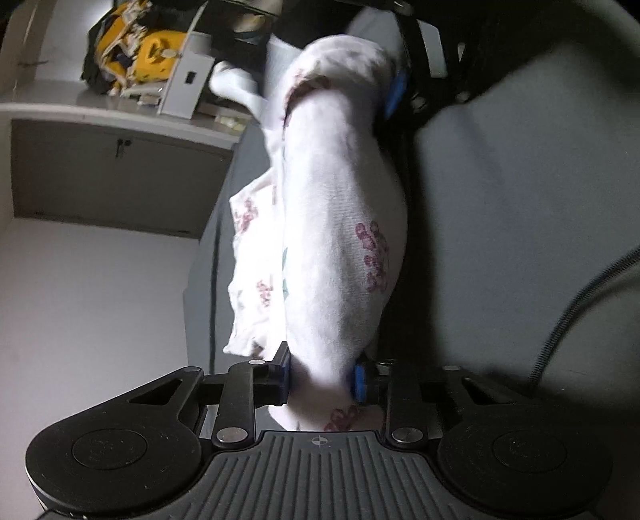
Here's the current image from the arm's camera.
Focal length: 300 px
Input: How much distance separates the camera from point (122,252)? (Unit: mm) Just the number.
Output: 2015
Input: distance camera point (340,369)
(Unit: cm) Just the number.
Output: 12.9
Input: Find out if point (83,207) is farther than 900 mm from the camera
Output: Yes
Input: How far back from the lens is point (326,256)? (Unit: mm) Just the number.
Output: 135
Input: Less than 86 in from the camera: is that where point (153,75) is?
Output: Yes
